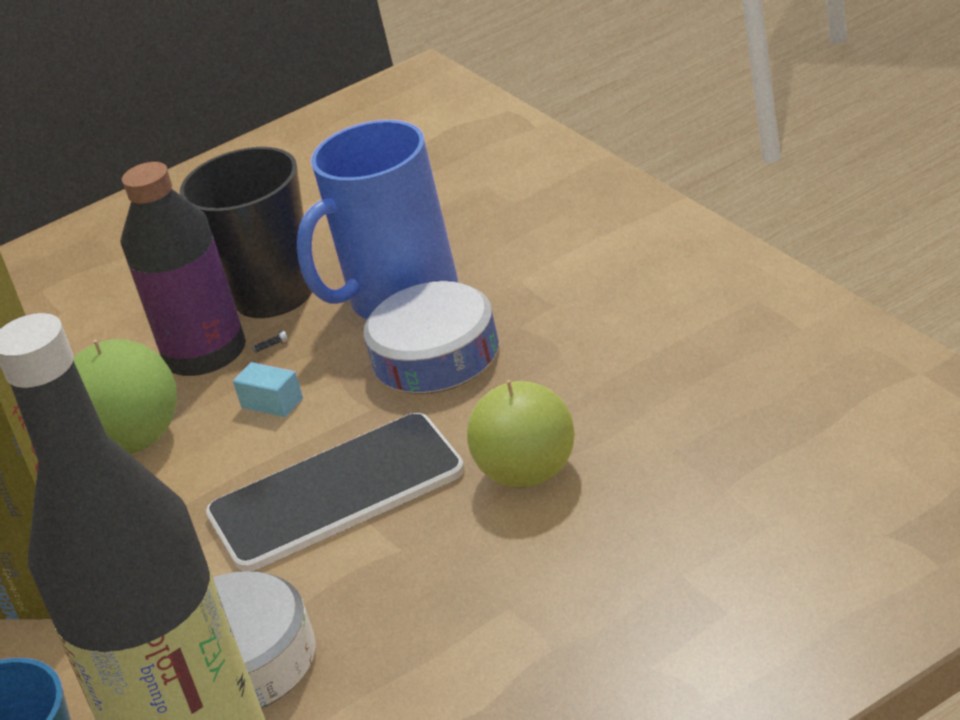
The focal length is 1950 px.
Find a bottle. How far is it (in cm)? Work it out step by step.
Pixel: (178, 275)
Endpoints: (141, 164), (210, 372)
Size in the image = √((210 - 141)² + (372 - 164)²) = 219 px
Real size ≈ 15.0 cm
Distance from the camera = focal length × real size / size in the image = 1950 × 15.0 / 219 = 133.6 cm
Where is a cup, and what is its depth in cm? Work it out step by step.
Pixel: (254, 226)
Endpoints: (226, 153), (300, 305)
Size in the image = √((300 - 226)² + (305 - 153)²) = 169 px
Real size ≈ 11.9 cm
Distance from the camera = focal length × real size / size in the image = 1950 × 11.9 / 169 = 137.3 cm
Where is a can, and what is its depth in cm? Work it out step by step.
Pixel: (431, 337)
Endpoints: (369, 353), (494, 322)
Size in the image = √((494 - 369)² + (353 - 322)²) = 129 px
Real size ≈ 8.3 cm
Distance from the camera = focal length × real size / size in the image = 1950 × 8.3 / 129 = 125.5 cm
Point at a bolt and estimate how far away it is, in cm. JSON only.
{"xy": [271, 341], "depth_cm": 132.9}
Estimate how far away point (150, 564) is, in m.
0.865
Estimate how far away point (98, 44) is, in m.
1.624
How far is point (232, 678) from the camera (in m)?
0.928
